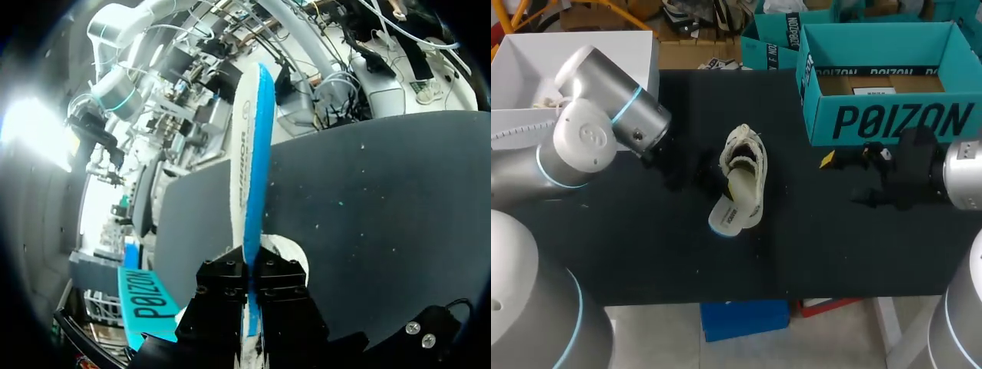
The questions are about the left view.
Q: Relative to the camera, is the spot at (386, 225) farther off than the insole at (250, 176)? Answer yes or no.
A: yes
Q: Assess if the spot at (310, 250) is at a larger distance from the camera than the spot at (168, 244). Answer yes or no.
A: no
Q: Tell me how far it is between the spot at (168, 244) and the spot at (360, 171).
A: 51.7 centimetres
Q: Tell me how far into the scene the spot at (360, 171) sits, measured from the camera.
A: 13.9 centimetres
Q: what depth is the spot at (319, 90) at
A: 67.5 centimetres
